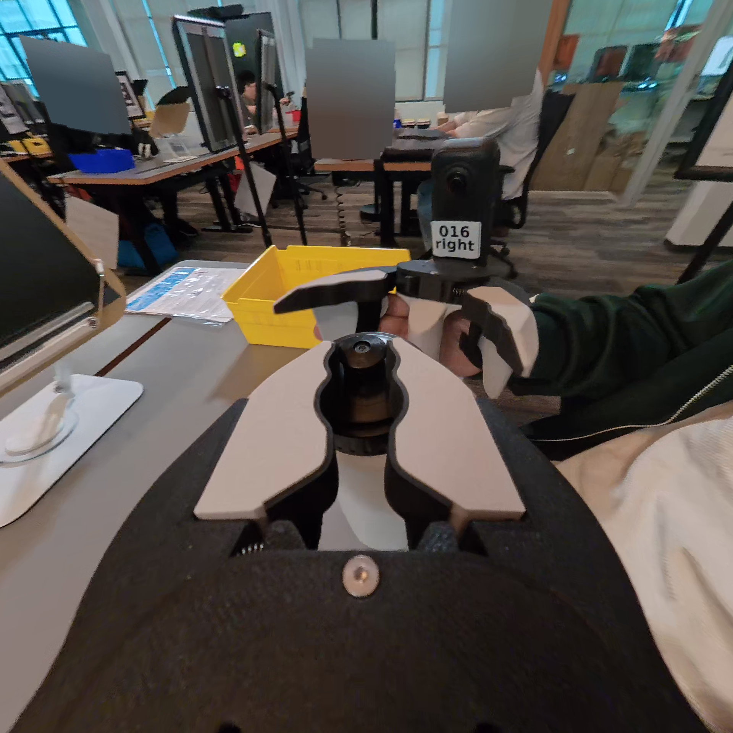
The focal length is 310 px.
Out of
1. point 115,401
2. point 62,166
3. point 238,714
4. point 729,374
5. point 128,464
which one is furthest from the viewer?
point 62,166

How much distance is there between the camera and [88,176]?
1.992 metres

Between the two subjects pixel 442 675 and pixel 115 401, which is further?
pixel 115 401

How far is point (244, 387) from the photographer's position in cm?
48.1

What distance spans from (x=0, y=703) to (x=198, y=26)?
147.1 centimetres

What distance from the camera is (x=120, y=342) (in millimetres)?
583

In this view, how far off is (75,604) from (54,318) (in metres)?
0.294

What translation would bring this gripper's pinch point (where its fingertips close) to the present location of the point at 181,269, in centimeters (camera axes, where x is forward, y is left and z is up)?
(67.0, 48.7, 24.8)

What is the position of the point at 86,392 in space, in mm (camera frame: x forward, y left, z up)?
(482, 439, -40)

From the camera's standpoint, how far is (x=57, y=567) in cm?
30.5

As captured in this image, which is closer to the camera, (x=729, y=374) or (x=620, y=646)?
(x=620, y=646)

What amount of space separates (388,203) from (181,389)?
156.4cm

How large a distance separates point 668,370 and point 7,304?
67.8 cm

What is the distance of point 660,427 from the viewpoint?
0.306 meters

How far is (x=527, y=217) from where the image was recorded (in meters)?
3.078

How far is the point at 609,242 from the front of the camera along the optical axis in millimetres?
2548

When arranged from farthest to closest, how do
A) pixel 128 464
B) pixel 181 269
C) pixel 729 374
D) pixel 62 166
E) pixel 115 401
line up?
pixel 62 166, pixel 181 269, pixel 115 401, pixel 128 464, pixel 729 374

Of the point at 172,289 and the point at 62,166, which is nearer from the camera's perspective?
the point at 172,289

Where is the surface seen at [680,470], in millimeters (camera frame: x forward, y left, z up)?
(263, -269, -89)

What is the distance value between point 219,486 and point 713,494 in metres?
0.352

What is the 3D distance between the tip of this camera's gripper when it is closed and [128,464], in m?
0.409

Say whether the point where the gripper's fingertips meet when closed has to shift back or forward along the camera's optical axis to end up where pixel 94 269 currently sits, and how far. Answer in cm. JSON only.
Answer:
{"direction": "forward", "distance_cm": 24.5}

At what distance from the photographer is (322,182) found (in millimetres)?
4524

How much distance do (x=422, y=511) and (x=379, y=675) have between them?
3.2cm

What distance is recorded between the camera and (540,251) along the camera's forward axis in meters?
2.499

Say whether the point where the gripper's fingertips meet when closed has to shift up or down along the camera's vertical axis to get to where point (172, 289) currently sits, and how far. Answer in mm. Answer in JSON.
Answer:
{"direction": "up", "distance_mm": 172}

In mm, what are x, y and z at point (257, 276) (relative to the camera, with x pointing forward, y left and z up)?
(577, 205, 169)
